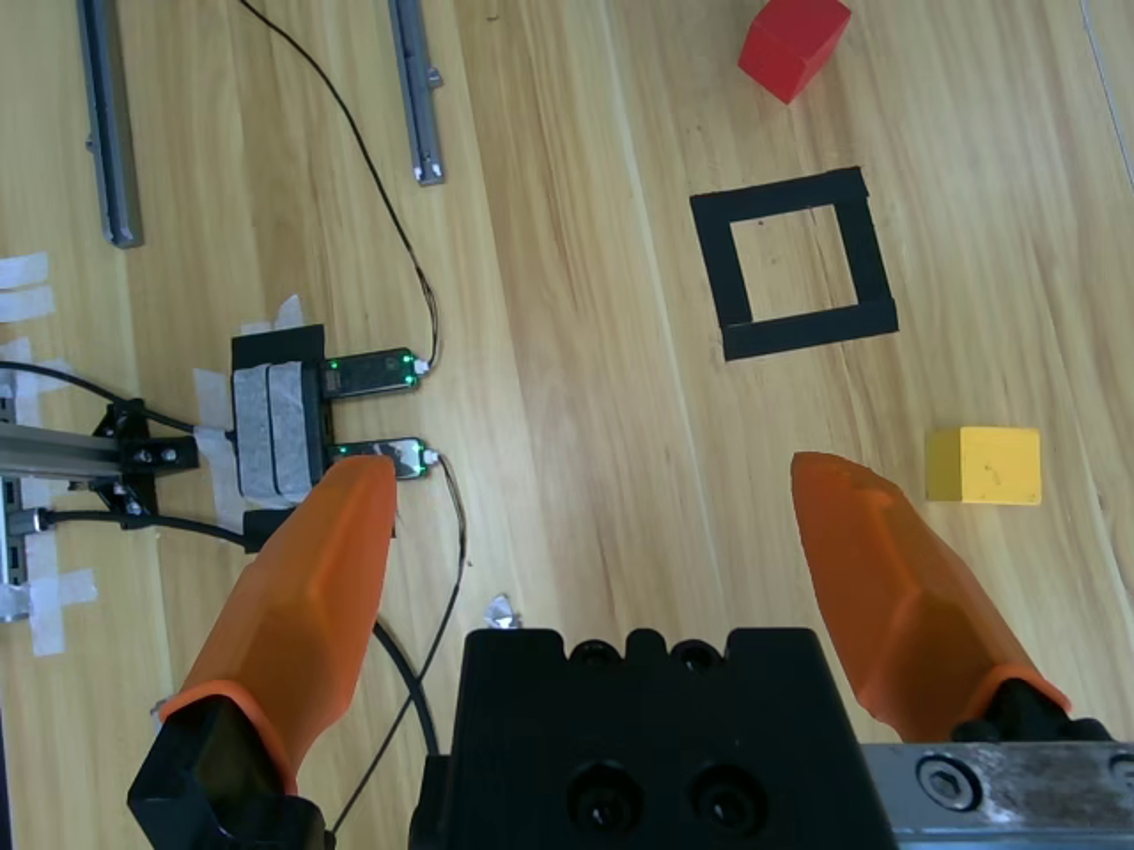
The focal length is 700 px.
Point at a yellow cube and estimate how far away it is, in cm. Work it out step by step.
Location: (986, 463)
Endpoints: (983, 427), (983, 503)
Apparent size = 503 - 427 = 76 px
Actual size ~ 3.9 cm
Depth = focal length * actual size / apparent size = 700 * 3.9 / 76 = 35.9 cm
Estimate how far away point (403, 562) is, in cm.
39.6
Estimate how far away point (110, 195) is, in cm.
41.0
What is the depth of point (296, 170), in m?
0.422
